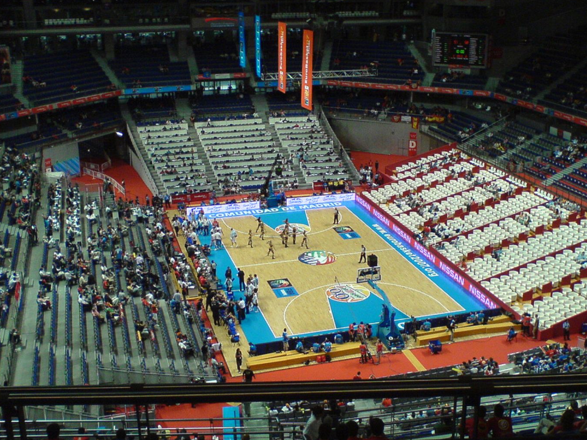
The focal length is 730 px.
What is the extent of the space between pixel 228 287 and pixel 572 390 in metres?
28.7

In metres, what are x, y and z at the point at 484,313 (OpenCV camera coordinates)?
(7.67, 3.77, 29.16)

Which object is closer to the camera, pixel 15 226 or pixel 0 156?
pixel 15 226

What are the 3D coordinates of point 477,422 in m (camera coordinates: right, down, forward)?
(1.12, 1.24, 4.43)

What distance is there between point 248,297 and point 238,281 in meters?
3.51

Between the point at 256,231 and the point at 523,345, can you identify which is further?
the point at 256,231

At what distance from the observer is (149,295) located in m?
29.1

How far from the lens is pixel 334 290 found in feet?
108

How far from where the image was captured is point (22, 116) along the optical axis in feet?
163

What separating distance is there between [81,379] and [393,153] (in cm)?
3793

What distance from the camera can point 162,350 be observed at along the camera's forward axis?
2575 cm

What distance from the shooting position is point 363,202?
148 ft

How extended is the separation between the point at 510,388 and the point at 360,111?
53419mm

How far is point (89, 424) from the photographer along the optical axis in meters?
18.6

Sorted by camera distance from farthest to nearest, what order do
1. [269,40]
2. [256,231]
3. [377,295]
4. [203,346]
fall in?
[269,40], [256,231], [377,295], [203,346]

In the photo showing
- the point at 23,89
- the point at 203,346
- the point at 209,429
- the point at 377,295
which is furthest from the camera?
the point at 23,89

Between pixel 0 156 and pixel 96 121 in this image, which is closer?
pixel 0 156

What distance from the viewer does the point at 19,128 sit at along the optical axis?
50139mm

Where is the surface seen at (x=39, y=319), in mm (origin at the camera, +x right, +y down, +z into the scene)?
(-9049, 3536, 26078)

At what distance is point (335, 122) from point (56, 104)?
68.9ft

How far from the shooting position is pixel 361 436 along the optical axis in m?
7.70

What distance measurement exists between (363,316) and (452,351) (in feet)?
14.2

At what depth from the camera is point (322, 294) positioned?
32.3m
